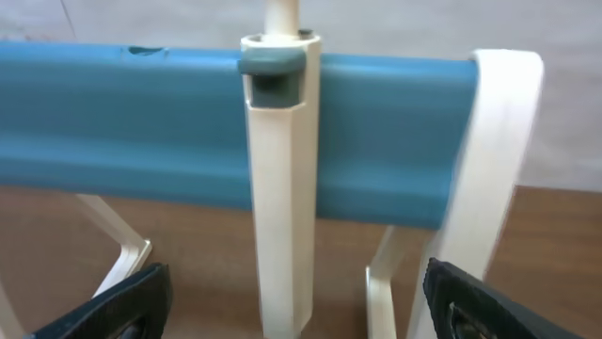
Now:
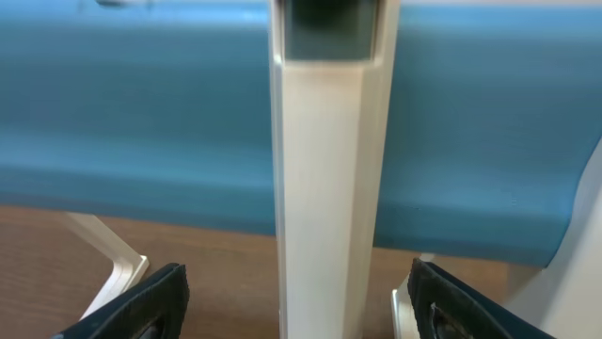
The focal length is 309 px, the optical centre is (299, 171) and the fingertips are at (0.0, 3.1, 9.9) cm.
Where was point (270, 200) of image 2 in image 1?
[246, 186]
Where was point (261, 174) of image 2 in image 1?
[239, 167]
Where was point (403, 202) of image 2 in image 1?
[343, 187]
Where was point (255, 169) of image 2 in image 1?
[234, 164]
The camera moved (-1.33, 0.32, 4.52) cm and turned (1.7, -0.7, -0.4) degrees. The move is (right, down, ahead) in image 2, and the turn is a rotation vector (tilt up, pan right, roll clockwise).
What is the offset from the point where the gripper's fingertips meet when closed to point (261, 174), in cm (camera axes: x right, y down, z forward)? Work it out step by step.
Match in image 1: (239, 167)
Lens distortion: small, but the point shifts too little to triangulate reliably
Depth ≈ 10.5 cm
Right of the camera = (x - centre x) × depth / focal length = (261 - 299) × 10.5 / 309 = -1.3 cm
Down from the camera = (y - centre y) × depth / focal length = (174 - 171) × 10.5 / 309 = 0.1 cm
Offset = (right, down, depth) - fingertips = (-1.3, 0.1, 10.5) - (0.0, 3.1, 9.9) = (-1.3, -3.0, 0.6) cm
Between the fingers? no
